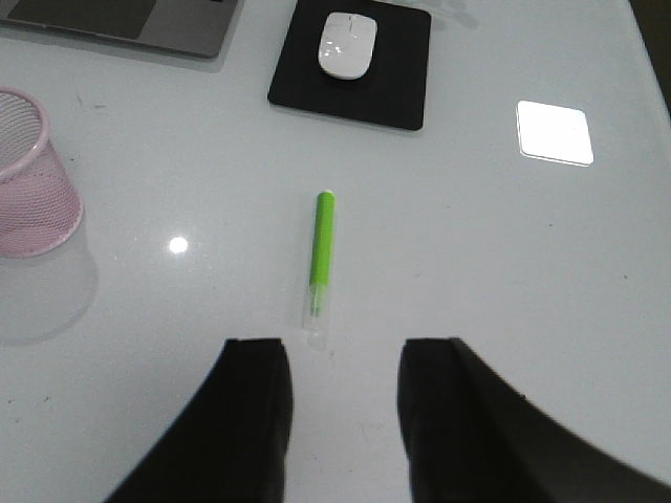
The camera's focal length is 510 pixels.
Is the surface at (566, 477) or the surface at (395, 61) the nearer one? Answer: the surface at (566, 477)
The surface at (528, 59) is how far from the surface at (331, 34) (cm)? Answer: 24.1 cm
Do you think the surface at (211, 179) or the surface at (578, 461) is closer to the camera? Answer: the surface at (578, 461)
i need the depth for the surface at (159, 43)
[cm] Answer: 54.8 cm
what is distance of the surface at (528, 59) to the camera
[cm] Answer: 62.0 cm
